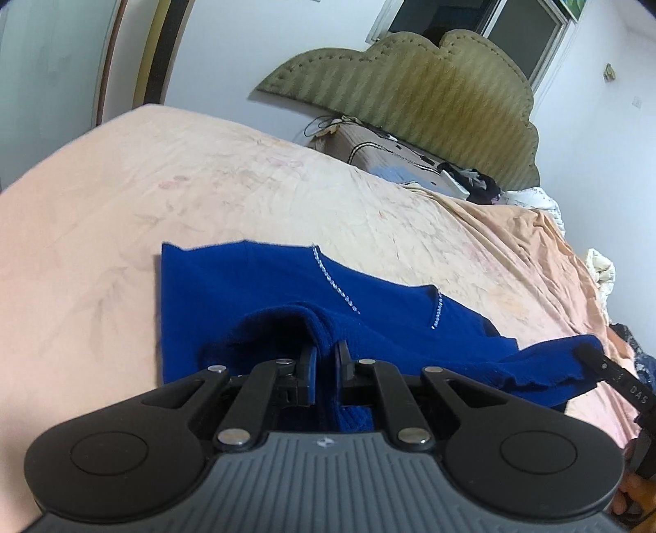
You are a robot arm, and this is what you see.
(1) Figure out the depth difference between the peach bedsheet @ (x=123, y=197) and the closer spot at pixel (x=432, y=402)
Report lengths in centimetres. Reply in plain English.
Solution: Taking the spot at pixel (x=432, y=402) as the reference, the peach bedsheet @ (x=123, y=197) is farther away by 22.7 cm.
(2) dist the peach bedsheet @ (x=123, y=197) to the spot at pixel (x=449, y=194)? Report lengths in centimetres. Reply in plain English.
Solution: The distance separating the peach bedsheet @ (x=123, y=197) and the spot at pixel (x=449, y=194) is roughly 113.1 cm.
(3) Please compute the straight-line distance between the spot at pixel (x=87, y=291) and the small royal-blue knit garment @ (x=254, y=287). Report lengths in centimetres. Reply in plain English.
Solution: The distance of the spot at pixel (x=87, y=291) from the small royal-blue knit garment @ (x=254, y=287) is about 16.1 cm.
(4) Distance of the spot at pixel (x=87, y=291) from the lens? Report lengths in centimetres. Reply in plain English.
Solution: In camera coordinates, the spot at pixel (x=87, y=291) has a depth of 20.6 cm.
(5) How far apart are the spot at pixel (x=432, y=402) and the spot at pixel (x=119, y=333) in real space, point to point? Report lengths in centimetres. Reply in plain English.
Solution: The actual distance between the spot at pixel (x=432, y=402) and the spot at pixel (x=119, y=333) is close to 22.8 cm.
